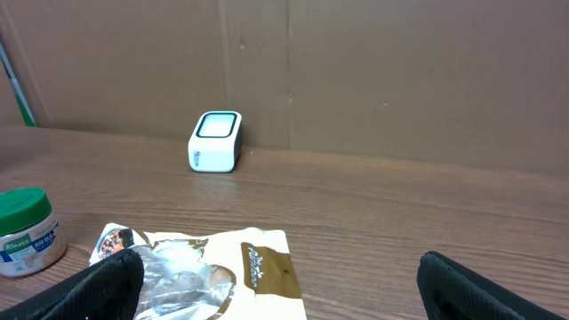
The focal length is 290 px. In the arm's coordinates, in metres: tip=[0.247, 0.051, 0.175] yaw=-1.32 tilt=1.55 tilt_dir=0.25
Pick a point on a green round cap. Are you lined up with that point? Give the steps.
Green round cap: at (24, 203)
Spot straight below the gripper: below the picture
Gap right in the picture: about -0.292 m
Gap up in the picture: about 0.195 m
Picture right, in the arm's axes = (cos(yaw), sin(yaw)) = (cos(-1.32), sin(-1.32)) = (0.248, -0.969)
Picture up, in the arm's axes = (-sin(yaw), cos(yaw)) = (0.969, 0.248)
Move = gap right * picture right + gap up * picture up = -0.292 * (0.248, -0.969) + 0.195 * (0.969, 0.248) = (0.117, 0.331) m
New position = tip + move = (0.247, 0.051) + (0.117, 0.331) = (0.364, 0.382) m
Distance to move = sqrt(0.117^2 + 0.331^2) = 0.351 m
Lined up (within 0.02 m)? 0.351 >= 0.02, so no
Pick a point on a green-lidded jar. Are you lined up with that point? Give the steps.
Green-lidded jar: at (32, 240)
Spot straight below the gripper: below the picture
Gap right in the picture: about -0.284 m
Gap up in the picture: about 0.178 m
Picture right, in the arm's axes = (cos(yaw), sin(yaw)) = (cos(-1.32), sin(-1.32)) = (0.248, -0.969)
Picture up, in the arm's axes = (-sin(yaw), cos(yaw)) = (0.969, 0.248)
Move = gap right * picture right + gap up * picture up = -0.284 * (0.248, -0.969) + 0.178 * (0.969, 0.248) = (0.102, 0.319) m
New position = tip + move = (0.247, 0.051) + (0.102, 0.319) = (0.349, 0.370) m
Distance to move = sqrt(0.102^2 + 0.319^2) = 0.335 m
Lined up (within 0.02 m)? 0.335 >= 0.02, so no
